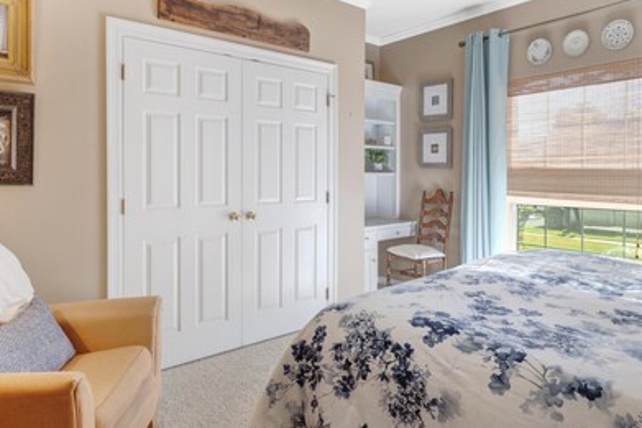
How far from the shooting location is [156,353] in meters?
2.06

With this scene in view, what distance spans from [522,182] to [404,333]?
107 inches

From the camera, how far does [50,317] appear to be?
6.28 ft

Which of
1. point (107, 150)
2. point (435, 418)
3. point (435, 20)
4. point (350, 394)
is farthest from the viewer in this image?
point (435, 20)

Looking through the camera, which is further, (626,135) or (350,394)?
(626,135)

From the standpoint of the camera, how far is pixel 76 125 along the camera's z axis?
2470 millimetres

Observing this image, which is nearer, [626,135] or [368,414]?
[368,414]

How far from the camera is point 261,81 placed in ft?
10.1

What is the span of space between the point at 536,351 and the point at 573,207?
266 cm

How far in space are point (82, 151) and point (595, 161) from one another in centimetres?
348

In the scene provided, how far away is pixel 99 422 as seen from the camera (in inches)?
59.4

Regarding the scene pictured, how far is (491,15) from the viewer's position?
11.8ft

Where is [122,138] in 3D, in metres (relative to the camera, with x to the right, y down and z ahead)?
(-1.15, -0.46, 2.59)

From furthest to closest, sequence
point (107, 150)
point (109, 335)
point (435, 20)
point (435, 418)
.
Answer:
point (435, 20)
point (107, 150)
point (109, 335)
point (435, 418)

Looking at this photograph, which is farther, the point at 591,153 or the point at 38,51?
the point at 591,153

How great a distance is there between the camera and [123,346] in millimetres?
2026

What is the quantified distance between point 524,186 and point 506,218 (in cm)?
33

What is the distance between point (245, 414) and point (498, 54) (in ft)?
10.9

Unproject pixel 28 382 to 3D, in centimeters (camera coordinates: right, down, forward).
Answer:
(-80, 46, 130)

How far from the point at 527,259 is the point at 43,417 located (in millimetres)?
2103

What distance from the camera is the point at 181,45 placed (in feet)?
8.96

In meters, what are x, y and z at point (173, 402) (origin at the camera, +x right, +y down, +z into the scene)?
(-0.77, 1.00, 2.44)

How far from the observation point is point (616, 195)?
2959 millimetres
